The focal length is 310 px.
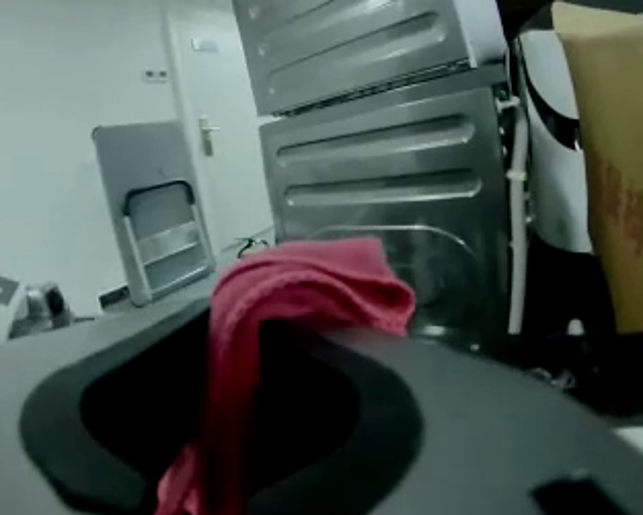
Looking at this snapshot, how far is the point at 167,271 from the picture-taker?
5.901 feet

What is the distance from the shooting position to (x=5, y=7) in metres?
0.764

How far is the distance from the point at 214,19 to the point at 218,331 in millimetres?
2933

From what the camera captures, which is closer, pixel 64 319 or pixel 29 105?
pixel 64 319

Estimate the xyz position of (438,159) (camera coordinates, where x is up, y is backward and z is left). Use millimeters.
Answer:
(160, -533, -210)

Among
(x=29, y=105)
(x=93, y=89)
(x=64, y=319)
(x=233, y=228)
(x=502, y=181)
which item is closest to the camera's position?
(x=64, y=319)

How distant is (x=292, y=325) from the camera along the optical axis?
0.105 meters

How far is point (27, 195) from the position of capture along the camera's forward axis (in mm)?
1206

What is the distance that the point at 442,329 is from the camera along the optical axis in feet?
2.181

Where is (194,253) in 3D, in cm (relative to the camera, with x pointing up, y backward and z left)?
(-0.3, -195.2, 81.8)

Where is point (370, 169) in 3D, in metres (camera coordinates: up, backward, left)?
(0.165, -0.598, -0.100)

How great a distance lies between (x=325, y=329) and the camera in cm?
10.1

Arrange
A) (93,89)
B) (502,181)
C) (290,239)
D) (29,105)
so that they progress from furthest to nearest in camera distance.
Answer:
(93,89), (29,105), (290,239), (502,181)

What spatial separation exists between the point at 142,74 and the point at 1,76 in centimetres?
95.7

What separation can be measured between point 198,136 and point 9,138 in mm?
1325

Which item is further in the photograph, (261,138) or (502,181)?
(261,138)

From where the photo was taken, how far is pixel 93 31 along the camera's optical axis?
4.141 ft

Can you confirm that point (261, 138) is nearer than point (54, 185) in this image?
Yes

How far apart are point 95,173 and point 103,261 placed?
1.837 ft

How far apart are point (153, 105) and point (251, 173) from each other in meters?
1.054

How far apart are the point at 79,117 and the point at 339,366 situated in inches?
81.62

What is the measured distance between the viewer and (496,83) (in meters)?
0.440

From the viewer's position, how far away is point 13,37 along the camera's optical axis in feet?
2.883
